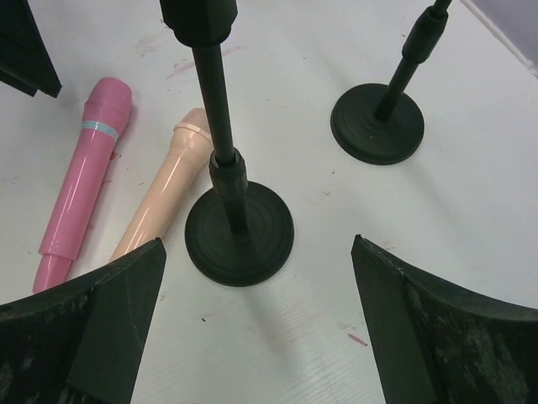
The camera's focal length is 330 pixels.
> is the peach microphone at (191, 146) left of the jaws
Yes.
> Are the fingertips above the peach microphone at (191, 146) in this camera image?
No.
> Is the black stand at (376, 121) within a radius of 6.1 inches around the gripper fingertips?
No.
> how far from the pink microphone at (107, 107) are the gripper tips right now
11.2 inches.
